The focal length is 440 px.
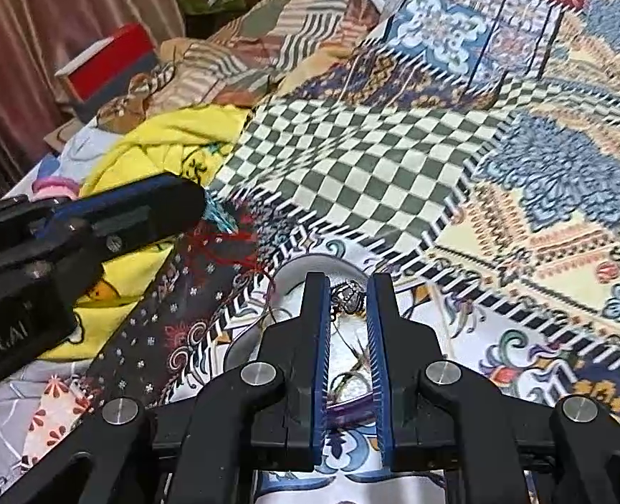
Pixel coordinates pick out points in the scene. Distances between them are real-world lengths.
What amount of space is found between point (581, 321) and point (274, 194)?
0.750ft

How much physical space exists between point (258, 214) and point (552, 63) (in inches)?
16.21

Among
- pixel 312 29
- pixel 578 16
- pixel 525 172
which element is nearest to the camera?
pixel 525 172

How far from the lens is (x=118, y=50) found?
1.061 m

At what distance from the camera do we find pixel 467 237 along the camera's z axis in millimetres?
268

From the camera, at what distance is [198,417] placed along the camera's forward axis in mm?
73

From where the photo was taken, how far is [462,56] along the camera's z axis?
489 mm

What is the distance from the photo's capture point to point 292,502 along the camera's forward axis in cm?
20.7

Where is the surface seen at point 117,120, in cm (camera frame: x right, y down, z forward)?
(-40.3, -25.8, 82.8)

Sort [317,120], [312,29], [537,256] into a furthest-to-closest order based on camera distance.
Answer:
[312,29] → [317,120] → [537,256]

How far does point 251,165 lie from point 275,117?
60mm

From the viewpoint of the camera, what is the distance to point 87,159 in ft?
2.501

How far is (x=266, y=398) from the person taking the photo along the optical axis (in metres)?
0.079

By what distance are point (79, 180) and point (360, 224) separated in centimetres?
63.4

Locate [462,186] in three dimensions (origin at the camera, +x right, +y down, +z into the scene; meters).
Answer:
(0.103, -0.043, 0.285)

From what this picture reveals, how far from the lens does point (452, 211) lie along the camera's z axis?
284 mm

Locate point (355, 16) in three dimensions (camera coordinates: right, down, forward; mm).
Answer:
(101, -534, 907)

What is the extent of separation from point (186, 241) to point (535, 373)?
0.309m

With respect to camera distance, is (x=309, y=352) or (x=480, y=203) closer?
(x=309, y=352)

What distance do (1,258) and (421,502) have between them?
0.212 metres

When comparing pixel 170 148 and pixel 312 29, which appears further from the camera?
pixel 312 29

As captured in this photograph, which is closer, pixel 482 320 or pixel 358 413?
pixel 358 413

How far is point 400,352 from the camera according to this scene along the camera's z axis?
0.090 m
